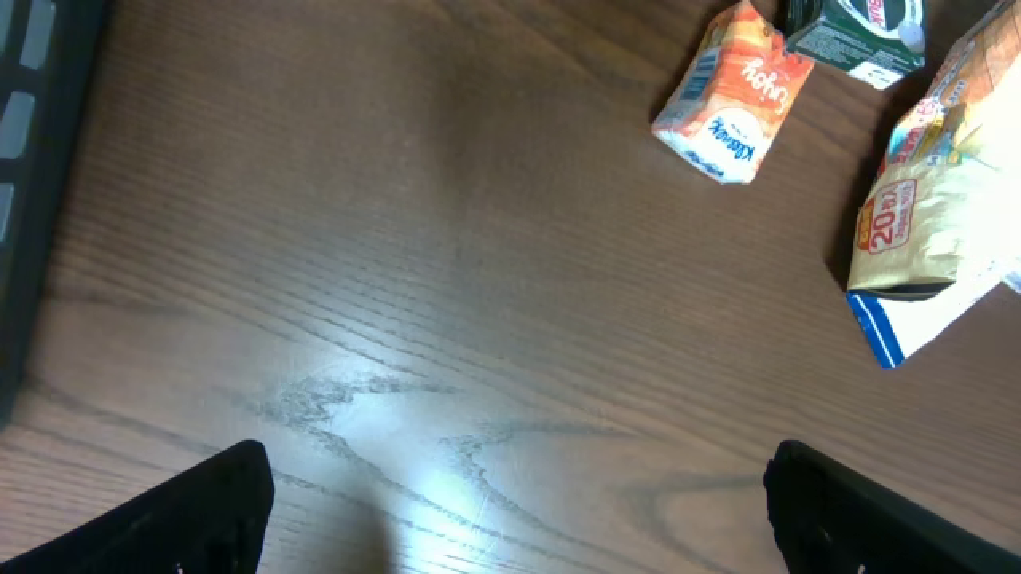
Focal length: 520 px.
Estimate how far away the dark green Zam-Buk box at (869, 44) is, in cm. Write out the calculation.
Actual size ~ 6.3 cm
Edges: (787, 44), (924, 44)
Apparent size = 924 - 787 = 137 px
Distance = focal length * actual size / apparent size = 520 * 6.3 / 137 = 23.9 cm
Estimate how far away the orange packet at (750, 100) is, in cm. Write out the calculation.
Actual size ~ 5.2 cm
Edges: (691, 67), (784, 119)
Apparent size = sqrt((784 - 691)**2 + (119 - 67)**2) = 107 px
Distance = focal length * actual size / apparent size = 520 * 5.2 / 107 = 25.3 cm
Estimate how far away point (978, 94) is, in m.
0.241
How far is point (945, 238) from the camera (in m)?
0.233
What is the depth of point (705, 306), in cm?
29.7
